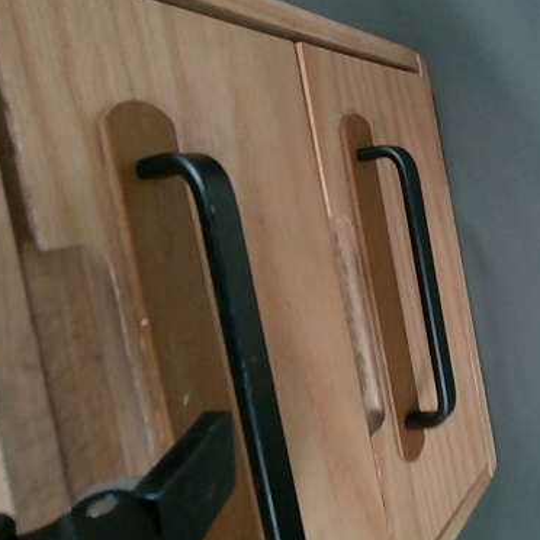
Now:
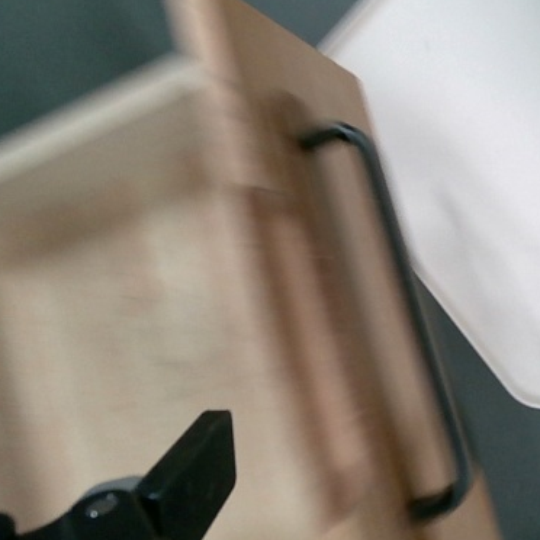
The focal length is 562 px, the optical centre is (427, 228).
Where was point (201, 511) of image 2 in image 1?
on the gripper
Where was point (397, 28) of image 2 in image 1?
out of view
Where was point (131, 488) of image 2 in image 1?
on the gripper
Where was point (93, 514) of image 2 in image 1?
on the gripper
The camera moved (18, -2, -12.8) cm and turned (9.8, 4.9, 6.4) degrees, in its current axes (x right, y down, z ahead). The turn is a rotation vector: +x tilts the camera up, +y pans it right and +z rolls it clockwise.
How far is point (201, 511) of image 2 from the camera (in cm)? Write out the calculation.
In image 1: it moves with the camera, so can't triangulate
Estimated depth: about 12.2 cm
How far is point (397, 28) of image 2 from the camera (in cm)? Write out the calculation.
In image 1: out of view, so can't triangulate
Estimated depth: about 50.7 cm
